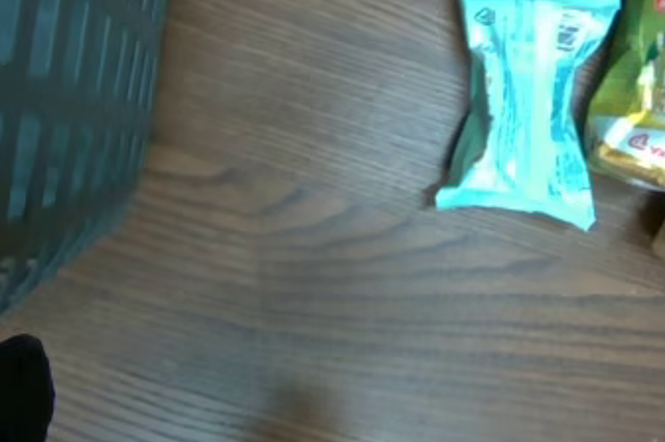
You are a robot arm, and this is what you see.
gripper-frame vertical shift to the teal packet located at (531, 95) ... 0.048 meters down
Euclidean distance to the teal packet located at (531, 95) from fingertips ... 0.250 meters
